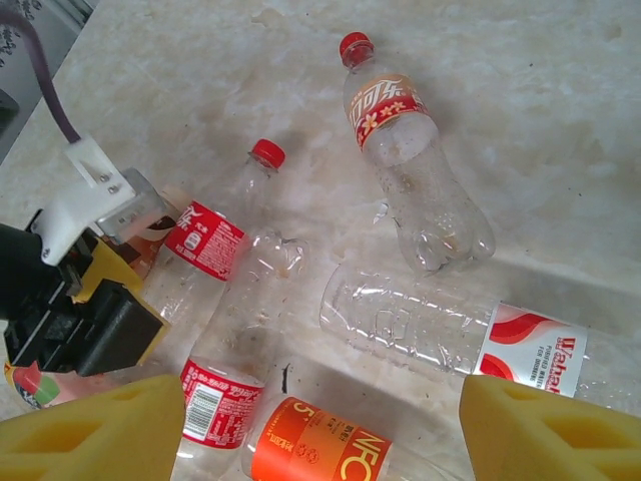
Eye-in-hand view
Along the approach direction, how far must the gripper still advance to reach the red-capped bottle at column 416, row 159 in centimeters?
That'd be 23.4 centimeters.

In the left-right direction, how far is the red-capped bottle at column 416, row 159 from the fingers in centimeters?
I'd say 7.4 centimeters to the right.

Does the red-and-white label sit on the left-hand side of the gripper in this picture?
No.

Please tell me if, in the camera image, the end effector must shift up or down to be aimed at the orange-labelled bottle at column 331, row 450.
Needs to go down.

How much do the fingers need to go left or right to get in line with the orange-labelled bottle at column 331, row 450 in centimeters?
Should be 0.6 centimeters to the right.

